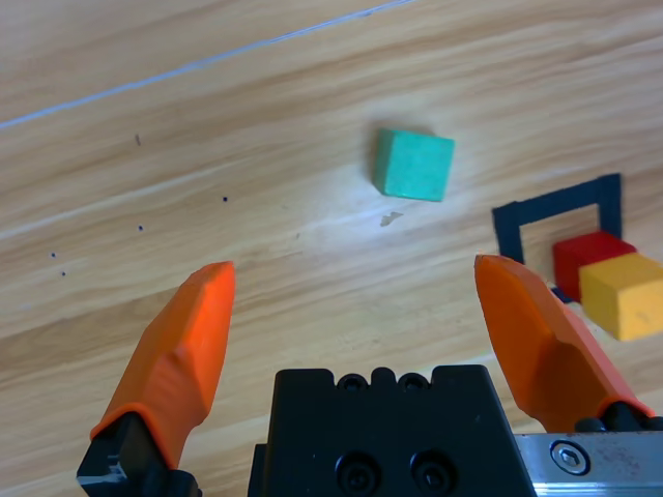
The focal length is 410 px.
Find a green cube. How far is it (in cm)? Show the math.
Location: (413, 164)
Opposite edges: (408, 197), (415, 131)
Span in pixels = sqrt((415 - 408)**2 + (197 - 131)**2) = 66 px
Physical span ~ 4.1 cm
Distance = focal length * physical span / span in pixels = 410 * 4.1 / 66 = 25.5 cm
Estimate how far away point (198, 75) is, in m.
0.267
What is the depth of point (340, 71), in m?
0.272
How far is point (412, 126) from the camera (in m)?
0.286
